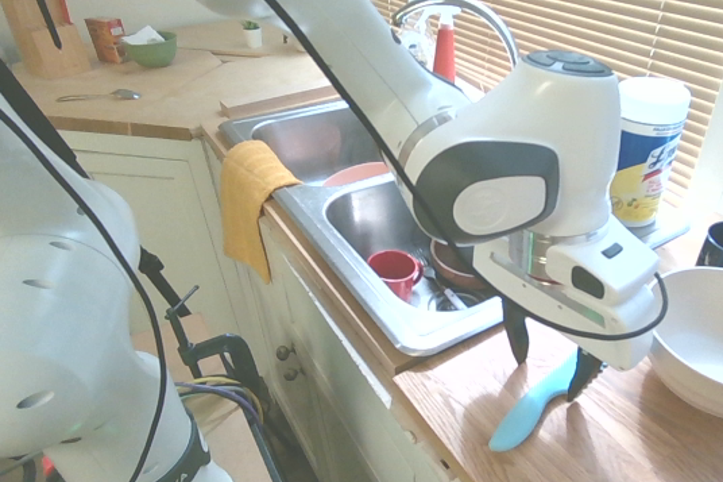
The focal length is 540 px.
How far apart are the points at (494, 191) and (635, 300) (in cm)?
16.2
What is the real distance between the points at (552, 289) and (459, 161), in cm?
19.1
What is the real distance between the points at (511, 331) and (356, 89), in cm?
30.9
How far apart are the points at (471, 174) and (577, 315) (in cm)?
19.3
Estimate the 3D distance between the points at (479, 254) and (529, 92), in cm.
22.4
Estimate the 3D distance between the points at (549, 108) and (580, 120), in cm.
2.4
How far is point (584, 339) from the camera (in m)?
0.489
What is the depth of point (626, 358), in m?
0.454
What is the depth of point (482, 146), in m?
0.365
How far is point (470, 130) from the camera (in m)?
0.371
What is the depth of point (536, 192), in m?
0.382
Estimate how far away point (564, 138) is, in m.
0.381
